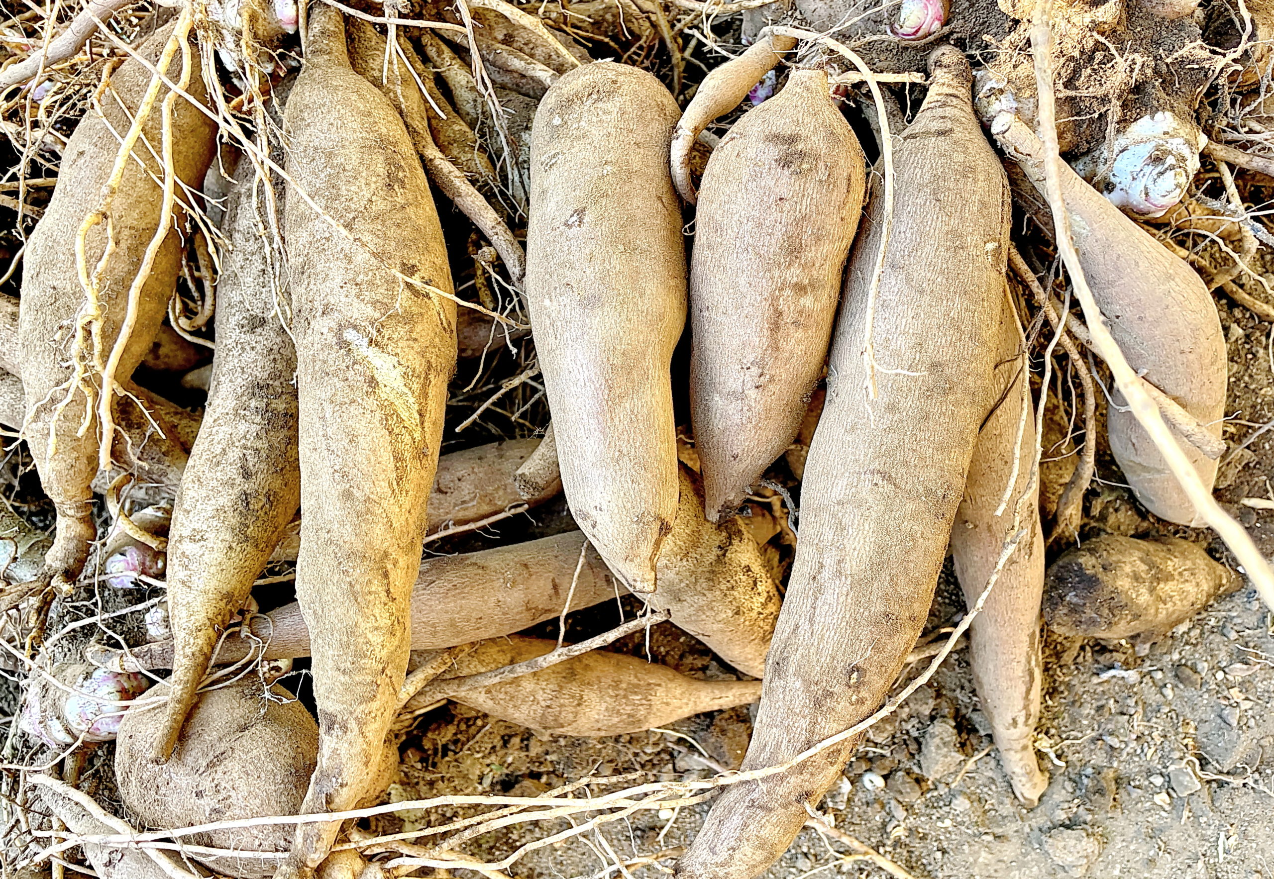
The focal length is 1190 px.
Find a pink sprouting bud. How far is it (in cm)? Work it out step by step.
Location: (78, 705)
Opposite edges: (19, 720), (149, 684)
Size in pixels = √((149 - 19)² + (720 - 684)²) = 135 px
True size ≈ 4.2 cm
Depth = focal length · true size / size in pixels = 1190 · 4.2 / 135 = 37.0 cm
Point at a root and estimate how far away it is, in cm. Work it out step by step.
Location: (151, 247)
Opposite edges: (101, 469), (189, 7)
Size in pixels = √((189 - 101)² + (469 - 7)²) = 470 px
True size ≈ 13.0 cm
Depth = focal length · true size / size in pixels = 1190 · 13.0 / 470 = 32.9 cm
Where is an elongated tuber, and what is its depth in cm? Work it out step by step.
Location: (362, 401)
Opposite edges: (305, 873), (337, 13)
Size in pixels = √((337 - 305)² + (873 - 13)²) = 861 px
True size ≈ 23.8 cm
Depth = focal length · true size / size in pixels = 1190 · 23.8 / 861 = 32.9 cm
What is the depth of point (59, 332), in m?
0.348
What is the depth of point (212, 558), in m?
0.343
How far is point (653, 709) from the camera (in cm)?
39.4
